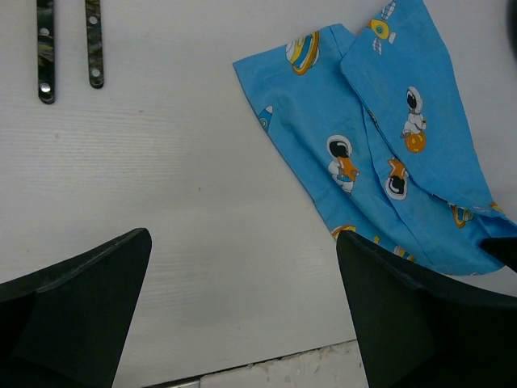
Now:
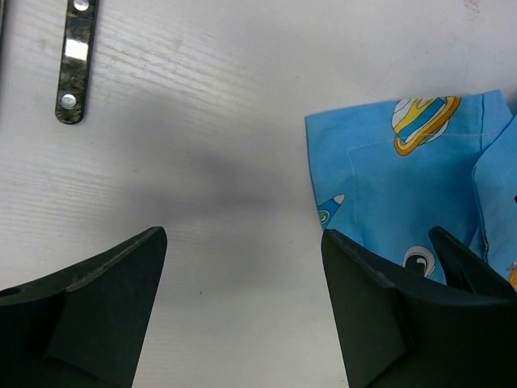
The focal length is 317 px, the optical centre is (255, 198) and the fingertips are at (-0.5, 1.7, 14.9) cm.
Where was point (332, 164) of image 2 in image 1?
[258, 88]
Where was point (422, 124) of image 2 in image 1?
[306, 55]
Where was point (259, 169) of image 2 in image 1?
[213, 99]
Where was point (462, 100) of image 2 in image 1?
[319, 32]
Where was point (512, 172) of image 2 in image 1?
[369, 67]
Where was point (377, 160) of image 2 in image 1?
[285, 81]
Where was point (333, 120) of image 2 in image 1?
[249, 62]
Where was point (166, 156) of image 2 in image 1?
[155, 100]
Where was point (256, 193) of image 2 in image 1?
[215, 115]
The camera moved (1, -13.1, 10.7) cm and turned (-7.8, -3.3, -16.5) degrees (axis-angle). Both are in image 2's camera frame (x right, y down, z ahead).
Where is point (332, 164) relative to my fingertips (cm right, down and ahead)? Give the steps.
Same point in image 1: (258, 88)
Lens distortion: small
With the camera's turn undone = (258, 88) rotated by (7.8, 3.3, 16.5) degrees = (316, 45)
Parallax in y = 45 - 164 = -119 px
Pixels from centre = 45 - 198 = -153 px
Depth = (focal length * move down - pixels from centre * move ahead) / parallax = (317 * (-13.1) - (-153) * 10.7) / (-119) = (-4152.7 - (-1637.1)) / (-119) = -2515.6 / (-119) = 21.1 cm
Right of the camera = (x - centre x) * depth / focal length = (332 - 255) * 21.1 / 317 = 5.1 cm
Down from the camera = (y - centre y) * depth / focal length = (164 - 198) * 21.1 / 317 = -2.3 cm
From the fingertips = (right, down, depth) - fingertips = (5.1, -2.3, 21.1) - (-0.5, 1.7, 14.9) = (5.6, -4.0, 6.2) cm
Between the fingers? no
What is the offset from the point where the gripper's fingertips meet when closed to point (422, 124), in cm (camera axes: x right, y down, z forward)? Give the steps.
Same point in image 1: (306, 55)
Lens distortion: small
With the camera's turn undone = (306, 55) rotated by (7.8, 3.3, 16.5) degrees = (378, 23)
Parallax in y = 23 - 124 = -101 px
Pixels from centre = 23 - 198 = -175 px
Depth = (focal length * move down - pixels from centre * move ahead) / parallax = (317 * (-13.1) - (-175) * 10.7) / (-101) = (-4152.7 - (-1872.5)) / (-101) = -2280.2 / (-101) = 22.6 cm
Right of the camera ~ 12.1 cm
Down from the camera ~ -5.3 cm
From the fingertips = (right, down, depth) - fingertips = (12.1, -5.3, 22.6) - (-0.5, 1.7, 14.9) = (12.6, -7.0, 7.7) cm
Between the fingers? no
